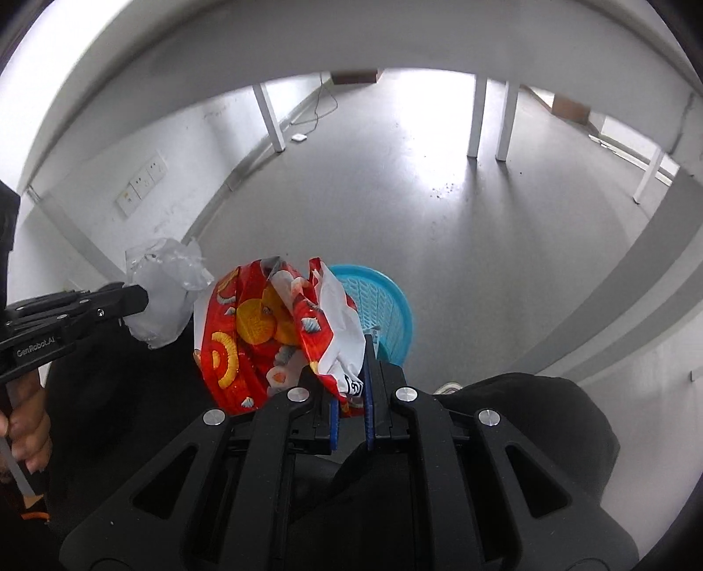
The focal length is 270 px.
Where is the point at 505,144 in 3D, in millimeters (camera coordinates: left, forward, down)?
(-694, 962, -606)

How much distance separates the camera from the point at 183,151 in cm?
82.1

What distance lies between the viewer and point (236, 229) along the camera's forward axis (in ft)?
3.315

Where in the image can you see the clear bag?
[167, 286]

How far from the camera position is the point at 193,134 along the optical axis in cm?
83.9

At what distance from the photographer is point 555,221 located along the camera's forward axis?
82.2 centimetres

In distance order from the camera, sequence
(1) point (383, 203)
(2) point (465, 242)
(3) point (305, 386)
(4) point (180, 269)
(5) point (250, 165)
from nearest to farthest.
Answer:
1. (3) point (305, 386)
2. (4) point (180, 269)
3. (2) point (465, 242)
4. (1) point (383, 203)
5. (5) point (250, 165)

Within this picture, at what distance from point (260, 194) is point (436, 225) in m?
0.756

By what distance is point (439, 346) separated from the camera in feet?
2.145

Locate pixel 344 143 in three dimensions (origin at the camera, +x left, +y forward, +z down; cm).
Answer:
(3.1, 126.1, -69.2)

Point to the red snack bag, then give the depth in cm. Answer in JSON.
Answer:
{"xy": [273, 330], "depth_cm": 12.4}

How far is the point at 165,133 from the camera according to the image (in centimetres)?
70.5

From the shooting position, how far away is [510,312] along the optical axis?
0.669 metres

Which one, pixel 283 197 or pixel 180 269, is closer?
pixel 180 269

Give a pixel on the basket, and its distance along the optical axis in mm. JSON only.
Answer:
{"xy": [382, 307], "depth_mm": 561}

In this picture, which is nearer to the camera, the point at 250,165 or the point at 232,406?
the point at 232,406

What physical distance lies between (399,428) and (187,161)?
115.2cm

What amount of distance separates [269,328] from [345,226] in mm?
830

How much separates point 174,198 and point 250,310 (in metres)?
1.012

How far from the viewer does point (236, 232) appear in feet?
3.281
